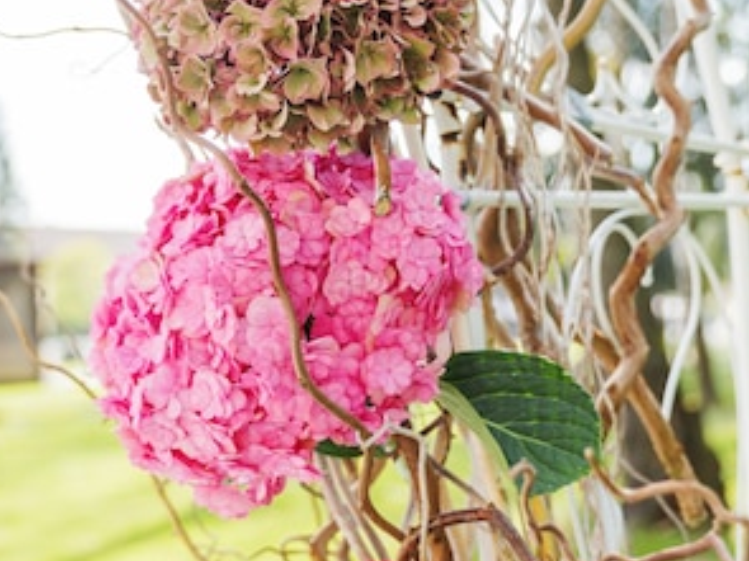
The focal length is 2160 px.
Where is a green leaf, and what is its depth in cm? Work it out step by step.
Position in the image: (524, 412)
Edges: (450, 359), (587, 463)
Span in pixels = √((587 − 450)² + (463 − 359)²) = 172 px
Real span ≈ 8.4 cm
Distance from the camera = focal length × real span / span in pixels = 2160 × 8.4 / 172 = 105.5 cm
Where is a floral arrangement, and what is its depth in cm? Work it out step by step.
Position in the image: (245, 331)
Edges: (118, 427), (453, 199)
Span in pixels = √((453 − 118)² + (427 − 199)²) = 405 px
Real span ≈ 18.9 cm
Distance from the camera = focal length × real span / span in pixels = 2160 × 18.9 / 405 = 100.8 cm
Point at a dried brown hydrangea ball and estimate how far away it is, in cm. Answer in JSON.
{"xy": [303, 13], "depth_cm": 96.3}
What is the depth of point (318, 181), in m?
1.025
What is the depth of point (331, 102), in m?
0.976
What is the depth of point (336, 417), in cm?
100.6
